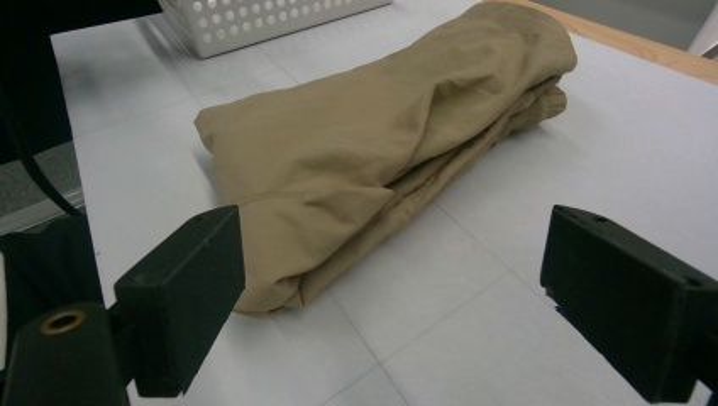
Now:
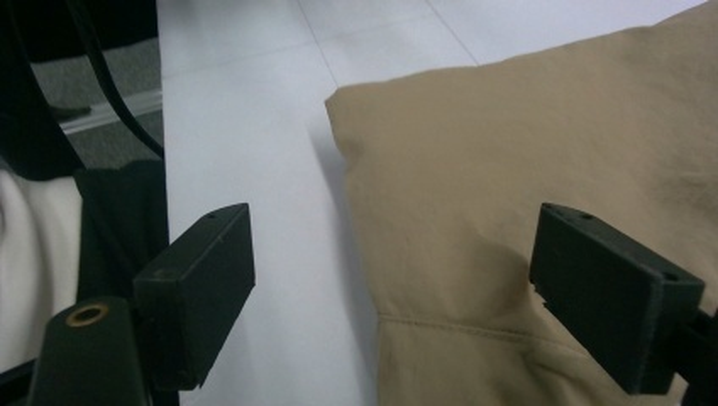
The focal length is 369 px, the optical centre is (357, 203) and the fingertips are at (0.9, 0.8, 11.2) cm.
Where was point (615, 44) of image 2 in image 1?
[381, 64]
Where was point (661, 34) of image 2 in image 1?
[408, 53]
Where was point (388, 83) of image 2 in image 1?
[232, 103]
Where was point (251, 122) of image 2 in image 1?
[148, 152]
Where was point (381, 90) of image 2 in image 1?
[227, 106]
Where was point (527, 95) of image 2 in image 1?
[321, 96]
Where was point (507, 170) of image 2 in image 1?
[302, 134]
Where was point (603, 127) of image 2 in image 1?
[366, 105]
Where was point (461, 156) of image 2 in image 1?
[274, 130]
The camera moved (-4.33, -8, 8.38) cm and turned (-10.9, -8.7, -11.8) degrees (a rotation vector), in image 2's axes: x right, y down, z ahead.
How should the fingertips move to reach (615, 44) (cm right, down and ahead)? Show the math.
Match in image 1: (381, 64)
Lens distortion: small
With the camera's turn undone = (381, 64) rotated by (10.9, 8.7, 11.8) degrees = (483, -13)
Shift in x = 483 - 615 = -132 px
Pixels from centre = 483 - 357 = 126 px
Depth = (focal length * move right - pixels from centre * move ahead) / shift = (369 * (-4.33) - 126 * 8.38) / (-132) = (-1597.77 - 1055.88) / (-132) = -2653.65 / (-132) = 20.1 cm
Right of the camera ~ 14.2 cm
Down from the camera ~ -8.8 cm
Offset = (right, down, depth) - fingertips = (14.2, -8.8, 20.1) - (0.9, 0.8, 11.2) = (13.3, -9.6, 8.9) cm
Between the fingers? no
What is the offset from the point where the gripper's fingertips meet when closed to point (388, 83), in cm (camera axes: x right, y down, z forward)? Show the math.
Match in image 1: (232, 103)
Lens distortion: small
With the camera's turn undone = (232, 103) rotated by (10.9, 8.7, 11.8) degrees = (315, 9)
Shift in y = 9 - 83 = -74 px
Pixels from centre = 9 - 203 = -194 px
Depth = (focal length * move down - pixels from centre * move ahead) / shift = (369 * (-8) - (-194) * 8.38) / (-74) = (-2952 - (-1625.72)) / (-74) = -1326.28 / (-74) = 17.9 cm
Right of the camera = (x - centre x) * depth / focal length = (388 - 357) * 17.9 / 369 = 1.5 cm
Down from the camera = (y - centre y) * depth / focal length = (83 - 203) * 17.9 / 369 = -5.8 cm
Offset = (right, down, depth) - fingertips = (1.5, -5.8, 17.9) - (0.9, 0.8, 11.2) = (0.6, -6.6, 6.7) cm
Between the fingers? no
